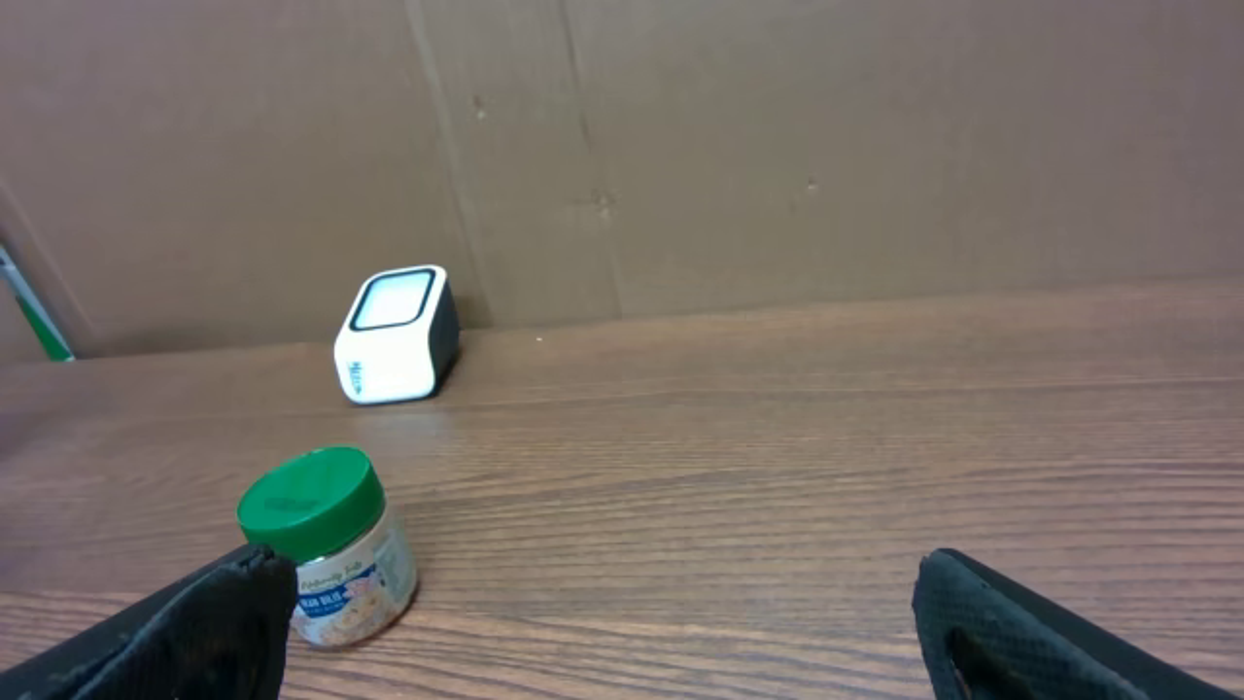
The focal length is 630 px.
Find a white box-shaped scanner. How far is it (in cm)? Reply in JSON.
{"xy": [395, 350], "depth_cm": 54.9}
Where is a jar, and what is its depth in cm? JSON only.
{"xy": [317, 514], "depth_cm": 29.4}
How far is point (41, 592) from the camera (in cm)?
41.1
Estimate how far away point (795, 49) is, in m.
0.515
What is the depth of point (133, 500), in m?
0.497
